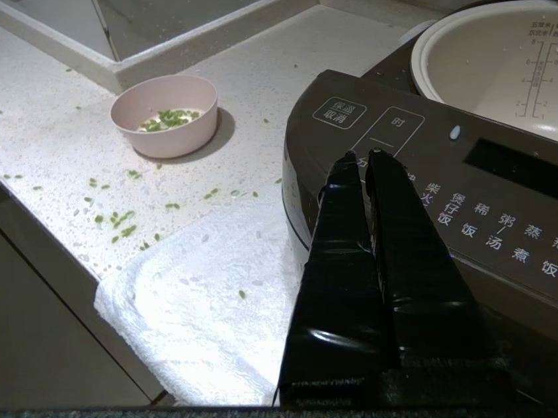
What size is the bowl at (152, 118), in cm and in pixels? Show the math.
Real size ≈ 12.1 cm
Edges: (114, 123), (217, 110)
Size in the image = √((217 - 114)² + (123 - 110)²) = 104 px
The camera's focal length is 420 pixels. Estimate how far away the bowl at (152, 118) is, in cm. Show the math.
Depth = focal length × real size / size in the image = 420 × 12.1 / 104 = 48.9 cm
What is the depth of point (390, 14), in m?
0.726
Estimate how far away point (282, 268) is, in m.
0.364
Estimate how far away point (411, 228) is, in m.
0.099
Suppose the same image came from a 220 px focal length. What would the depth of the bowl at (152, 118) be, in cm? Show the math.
Depth = focal length × real size / size in the image = 220 × 12.1 / 104 = 25.6 cm
